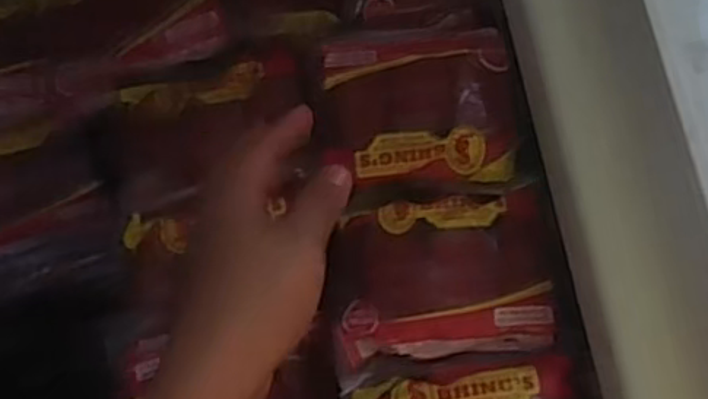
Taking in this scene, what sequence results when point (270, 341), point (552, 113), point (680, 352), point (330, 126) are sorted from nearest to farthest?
point (270, 341), point (680, 352), point (552, 113), point (330, 126)

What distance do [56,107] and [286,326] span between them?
0.958ft

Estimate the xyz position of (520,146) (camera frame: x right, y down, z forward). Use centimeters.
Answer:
(10.2, -3.2, 48.9)

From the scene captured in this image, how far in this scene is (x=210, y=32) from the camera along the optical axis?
20.80 inches

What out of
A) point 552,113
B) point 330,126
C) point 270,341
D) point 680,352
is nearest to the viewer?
point 270,341

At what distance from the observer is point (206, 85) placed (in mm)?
527

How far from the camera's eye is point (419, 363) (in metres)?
0.459

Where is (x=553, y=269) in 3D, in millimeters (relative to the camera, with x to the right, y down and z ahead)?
(115, 40, 465)

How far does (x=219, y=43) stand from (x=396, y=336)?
221 millimetres

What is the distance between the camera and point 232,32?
21.30 inches

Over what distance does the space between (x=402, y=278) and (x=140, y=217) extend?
0.556ft

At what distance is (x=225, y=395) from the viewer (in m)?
0.335

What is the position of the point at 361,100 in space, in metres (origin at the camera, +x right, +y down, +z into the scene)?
(0.005, -0.061, 0.493)

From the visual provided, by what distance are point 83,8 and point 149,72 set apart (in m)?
0.068

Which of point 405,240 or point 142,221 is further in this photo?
point 142,221

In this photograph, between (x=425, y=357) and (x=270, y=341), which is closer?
(x=270, y=341)

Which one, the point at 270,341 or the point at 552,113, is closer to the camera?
the point at 270,341

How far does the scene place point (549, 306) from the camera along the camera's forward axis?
0.462 m

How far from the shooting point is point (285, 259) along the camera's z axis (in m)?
0.350

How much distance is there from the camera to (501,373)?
441mm

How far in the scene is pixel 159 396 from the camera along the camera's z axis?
0.327 m

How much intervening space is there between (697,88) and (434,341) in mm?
195

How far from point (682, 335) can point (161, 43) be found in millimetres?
360
